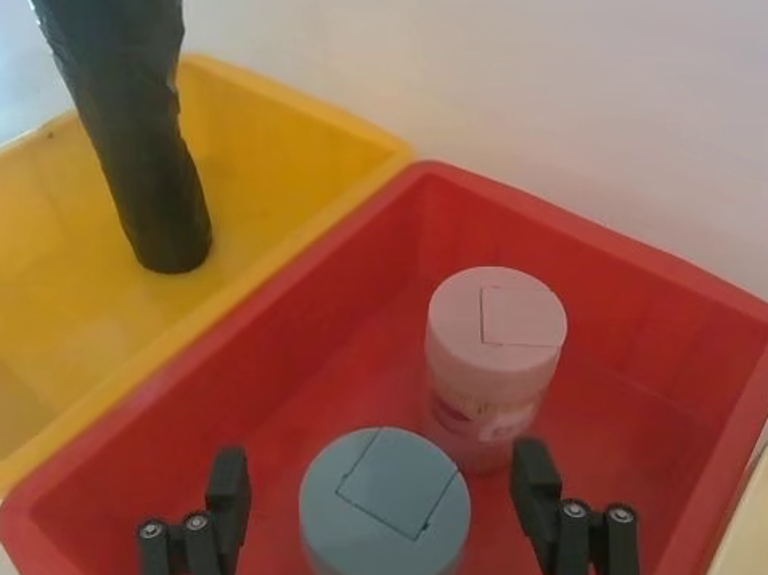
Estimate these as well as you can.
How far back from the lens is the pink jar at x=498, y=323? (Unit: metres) 0.218 m.
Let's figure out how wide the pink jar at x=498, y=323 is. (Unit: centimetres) 4.3 cm.
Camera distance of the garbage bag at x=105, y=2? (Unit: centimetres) 22.6 cm.
